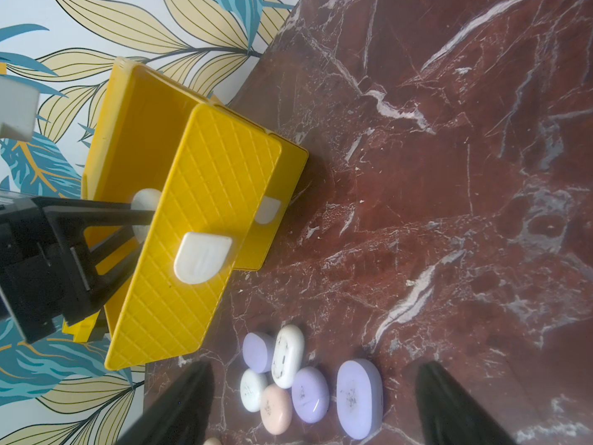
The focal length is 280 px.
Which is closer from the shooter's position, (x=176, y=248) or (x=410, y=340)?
(x=176, y=248)

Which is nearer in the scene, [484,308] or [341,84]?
[484,308]

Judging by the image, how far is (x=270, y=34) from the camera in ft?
1.897

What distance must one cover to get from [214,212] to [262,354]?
241mm

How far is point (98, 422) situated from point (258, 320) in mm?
582

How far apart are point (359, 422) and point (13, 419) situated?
0.778 metres

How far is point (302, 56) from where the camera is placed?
46.4 cm

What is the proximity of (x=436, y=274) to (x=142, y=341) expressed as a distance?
242mm

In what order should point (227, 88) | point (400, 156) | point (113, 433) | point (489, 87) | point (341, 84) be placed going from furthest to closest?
1. point (113, 433)
2. point (227, 88)
3. point (341, 84)
4. point (400, 156)
5. point (489, 87)

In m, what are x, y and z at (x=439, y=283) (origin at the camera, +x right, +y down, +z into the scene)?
(0.127, 0.050, 0.243)

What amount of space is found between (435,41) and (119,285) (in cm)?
35.5

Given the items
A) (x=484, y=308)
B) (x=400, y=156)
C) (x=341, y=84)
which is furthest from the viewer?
(x=341, y=84)

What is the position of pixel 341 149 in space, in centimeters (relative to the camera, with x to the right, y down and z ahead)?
(5.9, -8.9, 36.1)

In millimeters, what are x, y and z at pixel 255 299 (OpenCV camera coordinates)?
(-62, 110, 445)

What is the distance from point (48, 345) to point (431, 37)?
0.966 meters

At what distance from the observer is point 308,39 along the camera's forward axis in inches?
18.12

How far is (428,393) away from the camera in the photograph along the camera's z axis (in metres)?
0.087

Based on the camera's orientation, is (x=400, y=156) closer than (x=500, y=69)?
No

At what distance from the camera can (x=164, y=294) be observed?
0.206 meters

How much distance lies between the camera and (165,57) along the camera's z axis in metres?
0.585

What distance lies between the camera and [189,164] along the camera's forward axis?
175 millimetres

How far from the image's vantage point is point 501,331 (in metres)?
0.204

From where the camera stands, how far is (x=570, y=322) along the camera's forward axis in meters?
0.177
